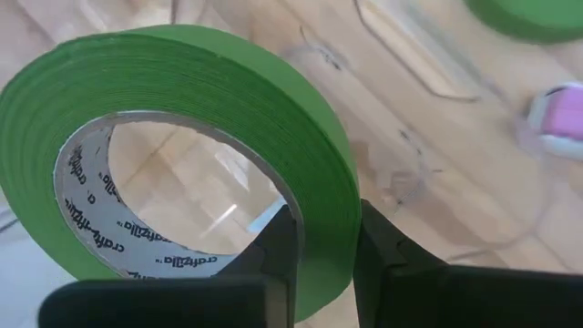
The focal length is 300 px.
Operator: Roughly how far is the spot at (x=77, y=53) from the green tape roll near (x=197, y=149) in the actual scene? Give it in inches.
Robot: roughly 7 in
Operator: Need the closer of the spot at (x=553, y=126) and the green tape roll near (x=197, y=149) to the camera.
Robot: the spot at (x=553, y=126)
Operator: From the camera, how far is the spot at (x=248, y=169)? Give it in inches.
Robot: roughly 9 in
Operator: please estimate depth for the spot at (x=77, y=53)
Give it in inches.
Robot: roughly 3 in
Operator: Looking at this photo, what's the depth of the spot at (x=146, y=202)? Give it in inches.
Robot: roughly 10 in
